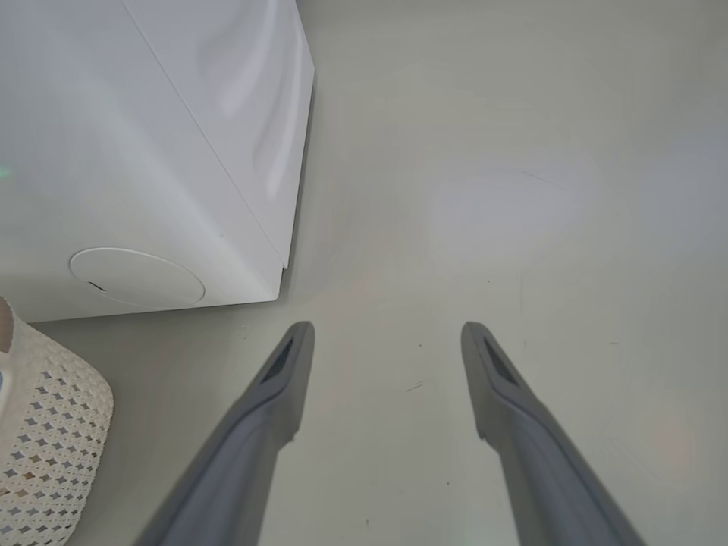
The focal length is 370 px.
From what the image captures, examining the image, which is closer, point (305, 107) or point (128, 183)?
point (128, 183)

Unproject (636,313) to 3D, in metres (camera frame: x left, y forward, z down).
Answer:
(-0.234, 0.311, 0.035)

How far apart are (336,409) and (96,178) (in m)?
0.24

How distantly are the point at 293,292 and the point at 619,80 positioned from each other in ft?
1.62

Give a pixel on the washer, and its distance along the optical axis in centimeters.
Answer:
[117, 152], 20.4 centimeters

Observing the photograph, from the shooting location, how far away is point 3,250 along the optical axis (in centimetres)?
28.8

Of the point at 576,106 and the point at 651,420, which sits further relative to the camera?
the point at 576,106

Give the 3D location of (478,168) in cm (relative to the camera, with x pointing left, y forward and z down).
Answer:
(-13.3, 43.2, -12.1)

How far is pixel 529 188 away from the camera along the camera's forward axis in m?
0.40

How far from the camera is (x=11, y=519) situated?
244mm

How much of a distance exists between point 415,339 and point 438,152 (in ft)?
0.80

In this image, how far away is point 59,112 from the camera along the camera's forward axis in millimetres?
182

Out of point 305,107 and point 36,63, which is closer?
point 36,63

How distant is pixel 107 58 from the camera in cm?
17.4

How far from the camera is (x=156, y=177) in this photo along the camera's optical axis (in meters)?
0.22

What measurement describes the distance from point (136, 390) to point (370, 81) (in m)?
0.51

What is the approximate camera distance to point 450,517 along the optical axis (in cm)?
26.2

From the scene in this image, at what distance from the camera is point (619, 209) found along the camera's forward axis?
0.37m
